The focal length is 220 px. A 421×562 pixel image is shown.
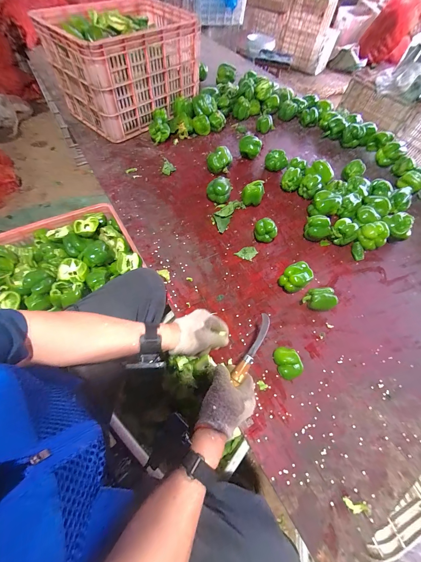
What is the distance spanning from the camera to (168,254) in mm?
647

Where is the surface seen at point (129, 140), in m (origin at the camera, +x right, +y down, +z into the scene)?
(-0.324, -0.559, 0.897)

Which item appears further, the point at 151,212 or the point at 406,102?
the point at 406,102

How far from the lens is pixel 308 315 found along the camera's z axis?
575mm

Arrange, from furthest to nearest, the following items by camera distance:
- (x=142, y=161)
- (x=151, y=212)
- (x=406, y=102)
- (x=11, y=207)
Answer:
(x=406, y=102) → (x=11, y=207) → (x=142, y=161) → (x=151, y=212)

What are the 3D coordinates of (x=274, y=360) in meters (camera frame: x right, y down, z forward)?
(0.143, 0.178, 0.504)

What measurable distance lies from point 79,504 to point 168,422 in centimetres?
33.1

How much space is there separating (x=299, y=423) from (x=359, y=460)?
118 millimetres

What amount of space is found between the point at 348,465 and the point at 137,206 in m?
0.83

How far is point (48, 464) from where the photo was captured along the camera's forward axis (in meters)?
0.21

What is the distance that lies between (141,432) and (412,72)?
2347 mm

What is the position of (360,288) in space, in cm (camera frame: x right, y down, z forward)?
(41.9, 2.0, 62.7)

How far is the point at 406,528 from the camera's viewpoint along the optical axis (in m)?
0.39

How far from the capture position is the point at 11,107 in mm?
1410

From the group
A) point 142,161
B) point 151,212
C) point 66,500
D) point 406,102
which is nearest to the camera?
point 66,500

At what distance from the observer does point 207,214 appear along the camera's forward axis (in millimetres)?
730

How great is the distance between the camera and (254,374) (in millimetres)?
495

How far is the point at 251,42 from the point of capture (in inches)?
80.05

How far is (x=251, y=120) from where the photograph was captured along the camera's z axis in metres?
1.04

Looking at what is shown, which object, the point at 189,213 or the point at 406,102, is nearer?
the point at 189,213

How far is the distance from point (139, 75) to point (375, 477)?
126.9cm

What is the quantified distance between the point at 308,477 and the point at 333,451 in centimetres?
6.9

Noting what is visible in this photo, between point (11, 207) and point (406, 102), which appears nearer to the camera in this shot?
point (11, 207)
